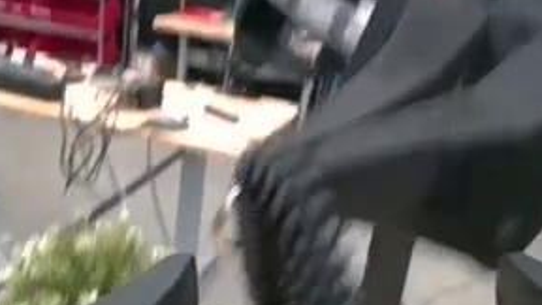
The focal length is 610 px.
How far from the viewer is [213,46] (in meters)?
5.129

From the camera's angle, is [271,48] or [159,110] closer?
[271,48]

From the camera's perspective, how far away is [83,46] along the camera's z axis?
5.401 m

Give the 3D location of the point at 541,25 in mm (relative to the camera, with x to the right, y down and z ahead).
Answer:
(75, -35, 166)

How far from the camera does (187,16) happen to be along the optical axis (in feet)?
17.438

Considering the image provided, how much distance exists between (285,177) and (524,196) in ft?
0.238

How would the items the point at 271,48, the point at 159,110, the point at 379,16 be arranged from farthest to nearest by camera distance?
the point at 159,110, the point at 271,48, the point at 379,16

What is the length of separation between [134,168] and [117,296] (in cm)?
364.3

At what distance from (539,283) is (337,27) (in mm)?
136

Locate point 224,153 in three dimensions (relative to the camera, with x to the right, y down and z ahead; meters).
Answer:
(-0.144, 0.005, 1.948)

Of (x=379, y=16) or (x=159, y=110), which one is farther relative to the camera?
(x=159, y=110)

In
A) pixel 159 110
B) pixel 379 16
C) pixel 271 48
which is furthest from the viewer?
pixel 159 110

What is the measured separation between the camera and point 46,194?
3347 millimetres

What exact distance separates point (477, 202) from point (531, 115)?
25 mm

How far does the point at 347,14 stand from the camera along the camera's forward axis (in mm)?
207

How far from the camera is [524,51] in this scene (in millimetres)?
154

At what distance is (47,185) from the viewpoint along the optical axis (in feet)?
11.319

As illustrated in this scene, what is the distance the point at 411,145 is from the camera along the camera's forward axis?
0.420ft

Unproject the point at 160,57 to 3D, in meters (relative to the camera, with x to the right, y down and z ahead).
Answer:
(-0.957, -0.827, 5.421)

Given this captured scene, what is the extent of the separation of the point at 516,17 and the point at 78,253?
1.742ft

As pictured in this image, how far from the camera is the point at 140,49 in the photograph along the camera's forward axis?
5.508m

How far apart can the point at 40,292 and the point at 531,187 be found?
1.764 ft
